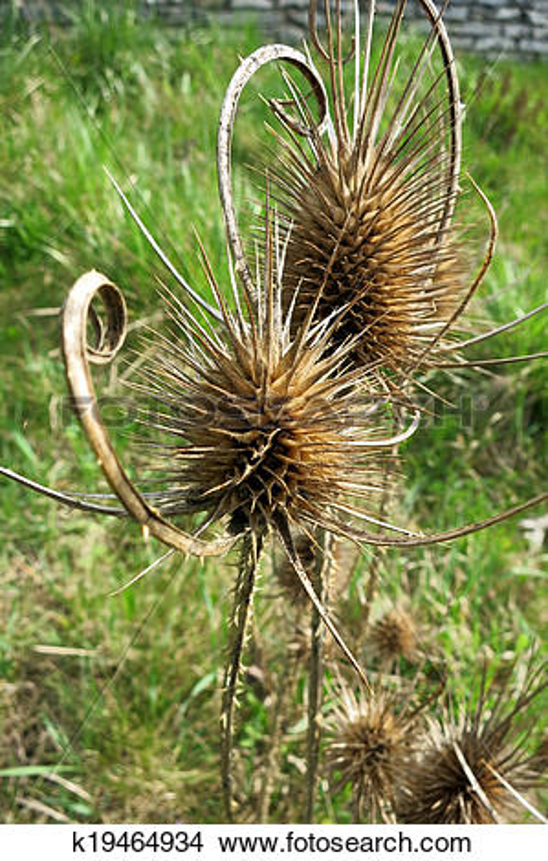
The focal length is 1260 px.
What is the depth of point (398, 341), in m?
0.452
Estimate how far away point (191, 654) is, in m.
0.770
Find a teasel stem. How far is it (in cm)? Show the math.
Position in the image: (235, 664)
Endpoints: (228, 821), (253, 532)
Apparent size = sqrt((253 - 228)^2 + (821 - 532)^2) = 290 px
Real size ≈ 9.6 cm
Depth = focal length * real size / apparent size = 1260 * 9.6 / 290 = 41.7 cm
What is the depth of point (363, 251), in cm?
44.7
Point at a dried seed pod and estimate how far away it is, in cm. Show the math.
Position in the image: (394, 636)
Endpoints: (389, 664), (400, 607)
Apparent size = sqrt((400 - 389)^2 + (664 - 607)^2) = 58 px
Real size ≈ 3.0 cm
Depth = focal length * real size / apparent size = 1260 * 3.0 / 58 = 65.2 cm
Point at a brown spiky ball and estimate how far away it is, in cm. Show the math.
Position in the image: (371, 752)
Endpoints: (369, 695), (372, 821)
Apparent size = sqrt((372 - 369)^2 + (821 - 695)^2) = 126 px
Real size ≈ 5.6 cm
Depth = focal length * real size / apparent size = 1260 * 5.6 / 126 = 56.0 cm
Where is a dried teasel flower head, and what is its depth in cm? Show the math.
Position in the image: (259, 420)
Endpoints: (167, 295), (350, 530)
Apparent size = sqrt((350 - 167)^2 + (530 - 295)^2) = 298 px
Real size ≈ 9.6 cm
Depth = focal length * real size / apparent size = 1260 * 9.6 / 298 = 40.6 cm
